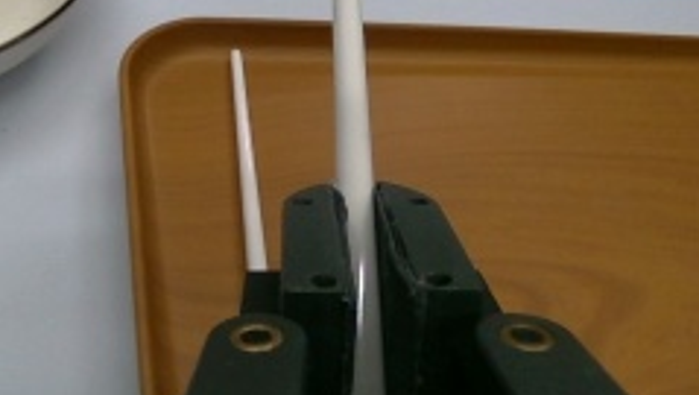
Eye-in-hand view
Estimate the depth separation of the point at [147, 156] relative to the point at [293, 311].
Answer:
My estimate is 12.0cm.
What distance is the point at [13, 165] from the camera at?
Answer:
That's 18.4cm.
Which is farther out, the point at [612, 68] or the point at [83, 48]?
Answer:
The point at [612, 68] is further.
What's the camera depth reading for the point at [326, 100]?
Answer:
Somewhere near 23.7cm.
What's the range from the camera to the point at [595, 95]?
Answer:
The camera is 28.7cm from the point at [595, 95].
